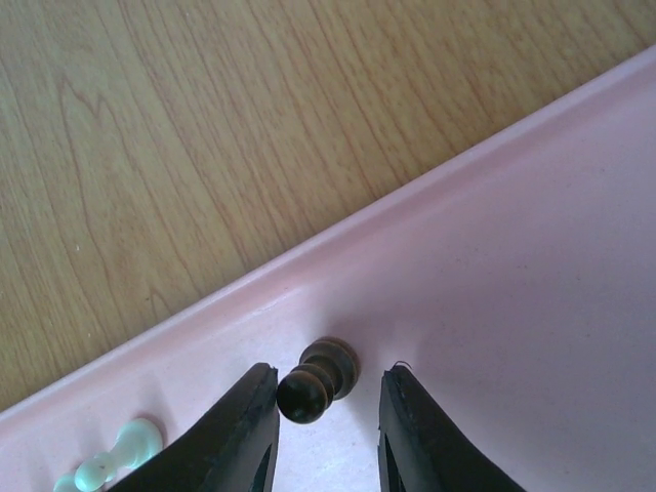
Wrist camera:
Query: Quick one: depth of the spot at pixel (86, 466)? Reply in plain English.
Result: I'd say 4.4 inches.
Query: Between the spot at pixel (414, 197) and the spot at pixel (137, 396), which is nearer the lens? Reply in plain English.
Result: It looks like the spot at pixel (414, 197) is nearer.
Query: How distant is the spot at pixel (86, 466) from the spot at pixel (414, 197)? Reply in plain English.
Result: Looks like 4.6 inches.
